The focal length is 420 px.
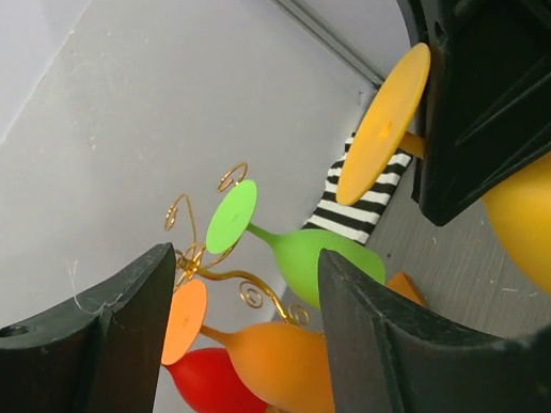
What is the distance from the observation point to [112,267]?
72.3cm

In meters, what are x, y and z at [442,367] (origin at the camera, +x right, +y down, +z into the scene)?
(0.022, 0.021, 0.055)

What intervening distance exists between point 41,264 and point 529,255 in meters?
0.699

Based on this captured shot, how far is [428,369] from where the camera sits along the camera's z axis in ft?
0.195

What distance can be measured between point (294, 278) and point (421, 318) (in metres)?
0.322

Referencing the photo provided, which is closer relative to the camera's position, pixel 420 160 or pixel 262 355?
pixel 420 160

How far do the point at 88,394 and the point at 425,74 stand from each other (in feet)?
0.482

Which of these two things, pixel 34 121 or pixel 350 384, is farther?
pixel 34 121

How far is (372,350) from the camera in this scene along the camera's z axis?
0.278 feet

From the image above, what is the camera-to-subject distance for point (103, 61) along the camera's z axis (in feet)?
2.291

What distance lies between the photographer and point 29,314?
66.3 cm

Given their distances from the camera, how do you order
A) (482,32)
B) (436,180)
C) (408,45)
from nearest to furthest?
(482,32)
(436,180)
(408,45)

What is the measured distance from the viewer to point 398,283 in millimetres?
612

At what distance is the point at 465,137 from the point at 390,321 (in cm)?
11.4

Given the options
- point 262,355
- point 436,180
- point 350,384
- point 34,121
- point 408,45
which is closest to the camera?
point 350,384

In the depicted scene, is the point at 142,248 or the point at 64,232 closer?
the point at 64,232

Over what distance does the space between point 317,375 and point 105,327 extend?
348 millimetres

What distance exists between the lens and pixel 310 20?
0.871 m

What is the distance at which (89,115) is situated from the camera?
2.277ft

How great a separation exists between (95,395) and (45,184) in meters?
0.693

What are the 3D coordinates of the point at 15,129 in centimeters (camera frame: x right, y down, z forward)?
(-41.5, -12.3, 64.1)

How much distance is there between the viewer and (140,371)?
0.102 m

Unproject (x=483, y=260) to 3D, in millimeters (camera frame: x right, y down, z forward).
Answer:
(265, 70, 547)
